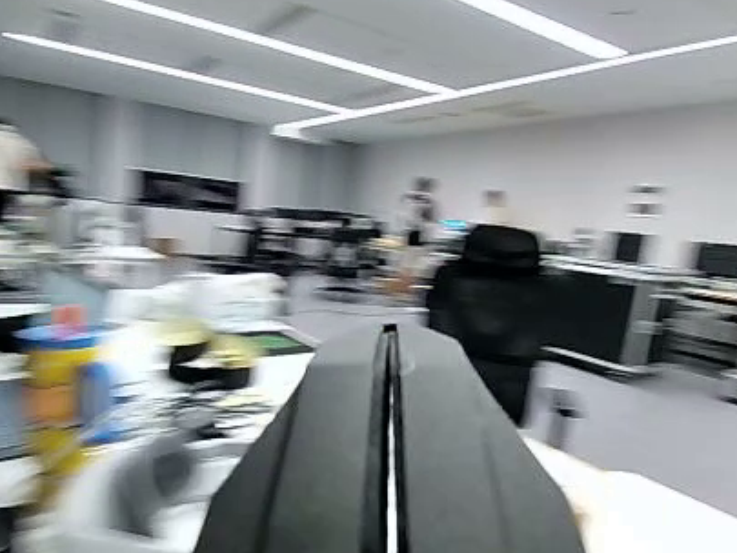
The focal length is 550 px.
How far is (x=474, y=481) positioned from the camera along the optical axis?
64mm

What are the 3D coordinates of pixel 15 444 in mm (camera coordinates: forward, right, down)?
(795, -505, 242)

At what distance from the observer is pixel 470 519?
60 mm

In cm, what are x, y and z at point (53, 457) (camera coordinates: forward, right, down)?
(64.3, -36.6, 21.1)

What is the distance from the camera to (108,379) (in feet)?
2.097

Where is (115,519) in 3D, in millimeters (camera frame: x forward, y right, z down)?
(515, -237, 229)

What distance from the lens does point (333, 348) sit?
0.285ft

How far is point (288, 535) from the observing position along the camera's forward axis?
0.059 m

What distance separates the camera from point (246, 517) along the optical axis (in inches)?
2.50

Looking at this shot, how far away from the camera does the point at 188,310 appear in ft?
4.940

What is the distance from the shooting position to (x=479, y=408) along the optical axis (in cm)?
7.3

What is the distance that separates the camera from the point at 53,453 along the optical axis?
643mm
